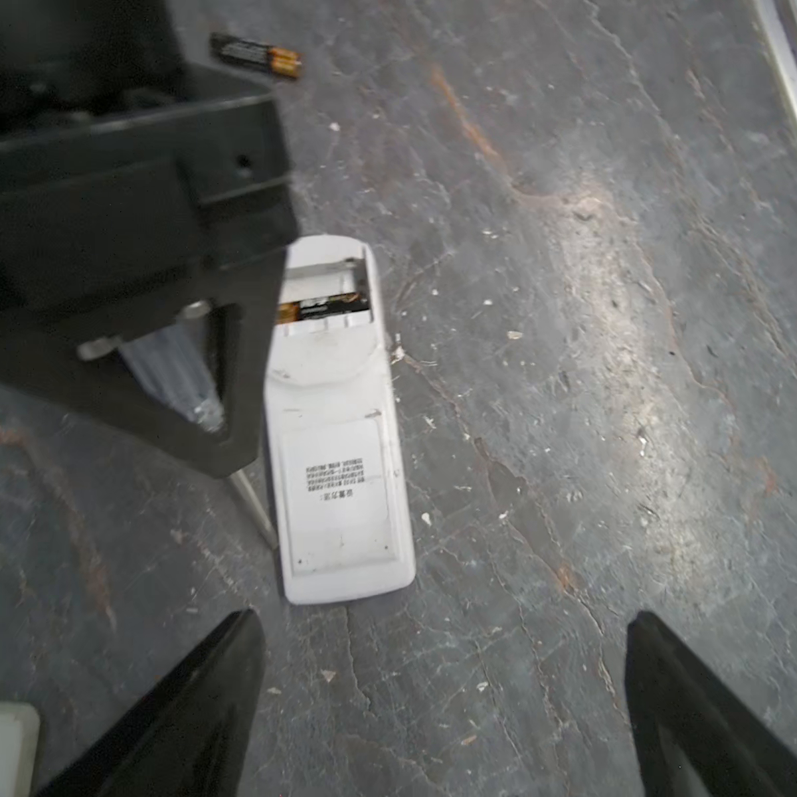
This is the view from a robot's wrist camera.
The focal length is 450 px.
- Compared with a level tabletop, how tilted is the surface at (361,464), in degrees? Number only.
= 2
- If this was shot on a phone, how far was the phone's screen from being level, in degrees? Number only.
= 7
